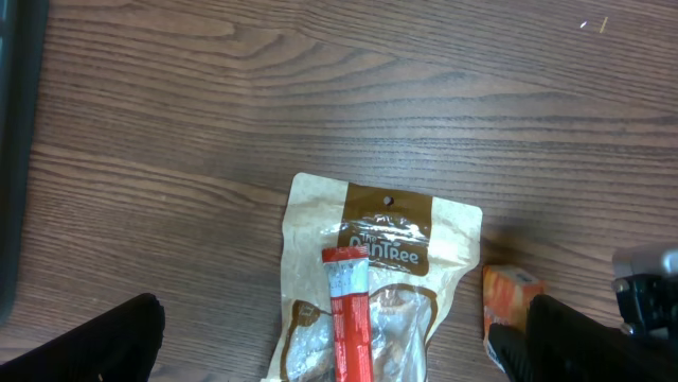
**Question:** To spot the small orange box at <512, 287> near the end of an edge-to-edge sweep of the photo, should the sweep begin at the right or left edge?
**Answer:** left

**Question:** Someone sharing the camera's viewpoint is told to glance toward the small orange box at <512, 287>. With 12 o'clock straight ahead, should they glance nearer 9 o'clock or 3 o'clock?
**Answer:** 3 o'clock

